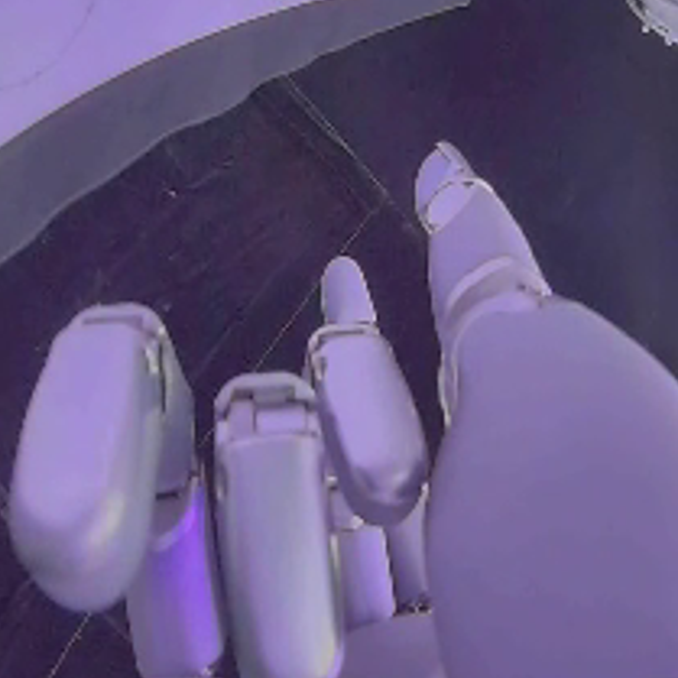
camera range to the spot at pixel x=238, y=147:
0.761 m
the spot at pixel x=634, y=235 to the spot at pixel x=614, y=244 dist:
0.057 m
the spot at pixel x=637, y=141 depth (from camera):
0.808 m
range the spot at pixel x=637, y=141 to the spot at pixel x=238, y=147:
0.861 m
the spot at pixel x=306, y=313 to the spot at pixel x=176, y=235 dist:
0.257 m
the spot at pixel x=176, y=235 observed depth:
0.737 m
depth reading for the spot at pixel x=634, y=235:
0.904 m
